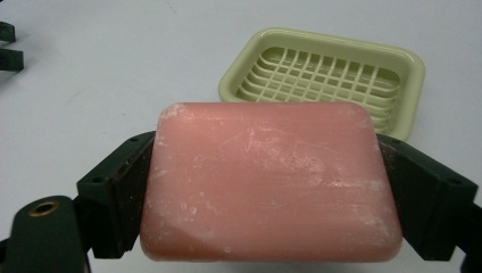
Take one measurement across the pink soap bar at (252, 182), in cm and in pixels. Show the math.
Actual size ≈ 7.3 cm
Edges: (148, 182), (388, 182)
Size in the image = 388 − 148 = 240 px
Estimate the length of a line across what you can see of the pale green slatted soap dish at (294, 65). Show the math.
Actual size ≈ 12.0 cm
Edges: (237, 58), (418, 97)
Size in the image = √((418 − 237)² + (97 − 58)²) = 185 px
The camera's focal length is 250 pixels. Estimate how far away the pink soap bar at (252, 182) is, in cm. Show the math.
Distance = focal length × actual size ÷ size in the image = 250 × 7.3 ÷ 240 = 7.6 cm
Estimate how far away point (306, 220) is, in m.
0.07
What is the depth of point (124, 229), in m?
0.07
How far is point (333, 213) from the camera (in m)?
0.07
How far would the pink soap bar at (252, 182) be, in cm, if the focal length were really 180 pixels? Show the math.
Distance = focal length × actual size ÷ size in the image = 180 × 7.3 ÷ 240 = 5.5 cm
